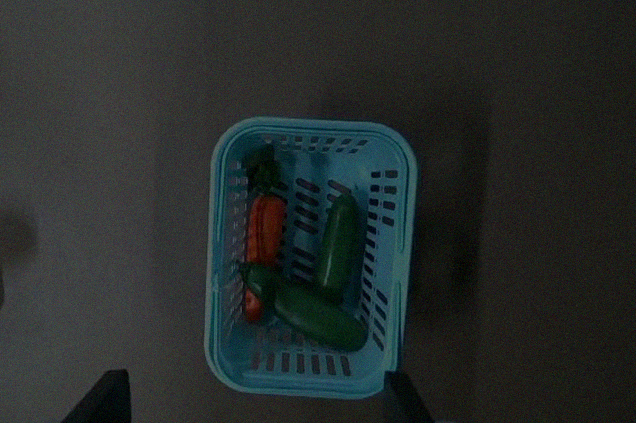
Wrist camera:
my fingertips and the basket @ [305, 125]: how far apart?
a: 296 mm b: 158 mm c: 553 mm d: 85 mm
a: 296 mm
